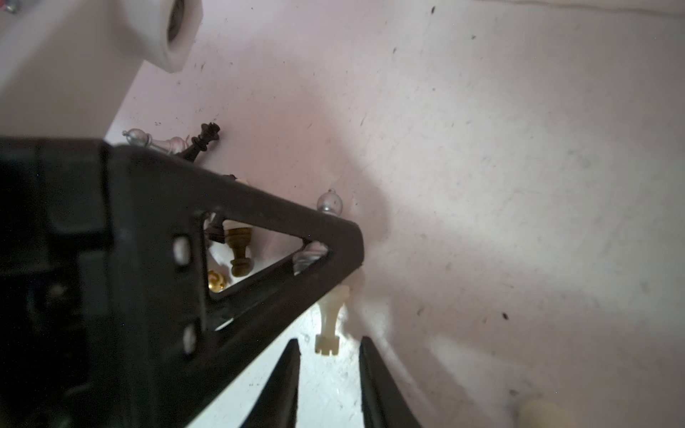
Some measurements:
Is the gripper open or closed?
The gripper is open, with a visible gap between its two fingertips.
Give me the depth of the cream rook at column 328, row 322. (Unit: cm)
approximately 10.9 cm
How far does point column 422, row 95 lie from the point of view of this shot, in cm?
approximately 11.8 cm
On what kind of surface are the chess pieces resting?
The chess pieces are resting on a pale, whitish surface marked with small dark specks.
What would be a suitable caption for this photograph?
A black robotic gripper extends over a light surface on which several chess pieces are scattered.
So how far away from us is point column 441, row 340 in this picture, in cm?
approximately 10.2 cm
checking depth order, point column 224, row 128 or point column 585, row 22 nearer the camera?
point column 585, row 22
